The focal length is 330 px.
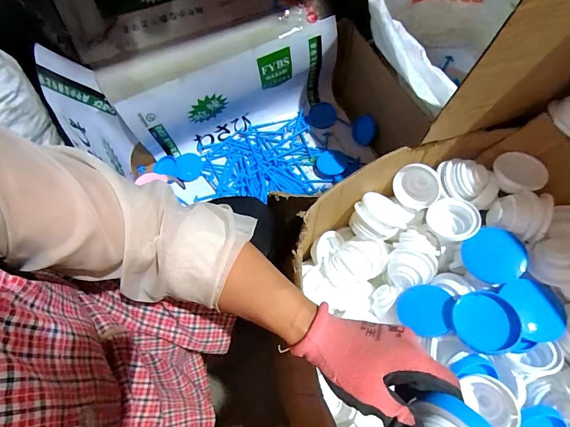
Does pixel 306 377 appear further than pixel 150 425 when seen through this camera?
Yes

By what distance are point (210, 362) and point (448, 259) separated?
51.9cm

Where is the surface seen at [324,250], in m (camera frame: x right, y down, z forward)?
(0.070, 0.066, 0.589)

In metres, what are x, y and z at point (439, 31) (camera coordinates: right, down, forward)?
(0.389, -0.458, 0.828)

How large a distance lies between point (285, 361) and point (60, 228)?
557 mm

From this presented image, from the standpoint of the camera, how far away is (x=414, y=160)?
529 mm

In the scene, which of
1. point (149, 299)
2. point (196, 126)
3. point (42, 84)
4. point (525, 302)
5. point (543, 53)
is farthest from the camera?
point (196, 126)

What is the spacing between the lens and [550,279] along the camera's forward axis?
44.4 centimetres

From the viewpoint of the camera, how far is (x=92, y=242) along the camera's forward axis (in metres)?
0.27

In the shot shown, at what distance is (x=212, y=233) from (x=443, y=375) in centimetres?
23.7

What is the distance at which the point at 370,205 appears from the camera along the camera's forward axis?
547 mm

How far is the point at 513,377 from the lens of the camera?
1.398ft

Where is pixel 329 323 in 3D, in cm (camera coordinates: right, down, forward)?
(4.0, 9.9, 29.4)

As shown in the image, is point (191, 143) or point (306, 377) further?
point (191, 143)

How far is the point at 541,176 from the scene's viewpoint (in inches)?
19.64

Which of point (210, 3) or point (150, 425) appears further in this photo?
point (210, 3)

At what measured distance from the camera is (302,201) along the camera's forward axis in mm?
456

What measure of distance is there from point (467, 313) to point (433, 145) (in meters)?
0.26

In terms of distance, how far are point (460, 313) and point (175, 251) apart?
38.8 cm

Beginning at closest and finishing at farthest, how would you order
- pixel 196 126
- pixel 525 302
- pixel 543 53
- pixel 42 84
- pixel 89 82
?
pixel 543 53, pixel 525 302, pixel 42 84, pixel 89 82, pixel 196 126

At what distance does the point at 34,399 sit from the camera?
0.20m

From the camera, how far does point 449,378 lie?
25.4 cm

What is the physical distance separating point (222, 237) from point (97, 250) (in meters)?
0.11
